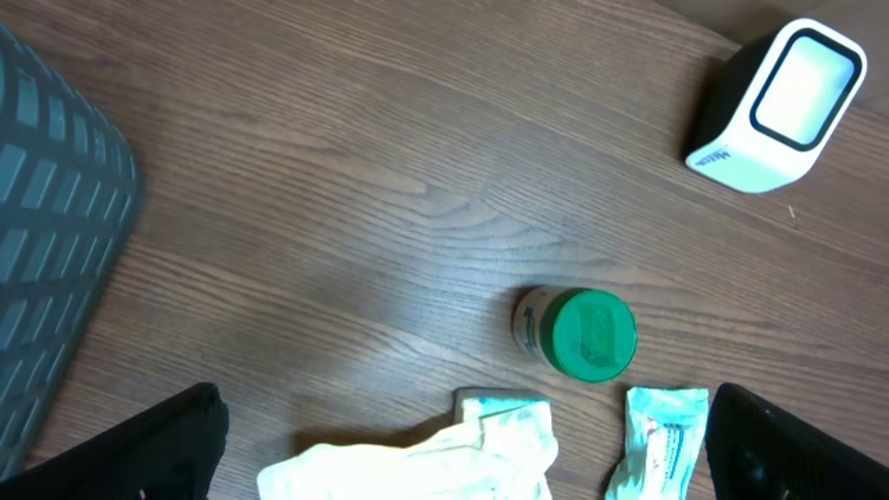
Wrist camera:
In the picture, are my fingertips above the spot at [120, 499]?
yes

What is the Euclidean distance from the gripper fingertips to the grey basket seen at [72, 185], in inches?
9.5 inches

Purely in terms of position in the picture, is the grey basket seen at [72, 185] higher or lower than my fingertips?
higher

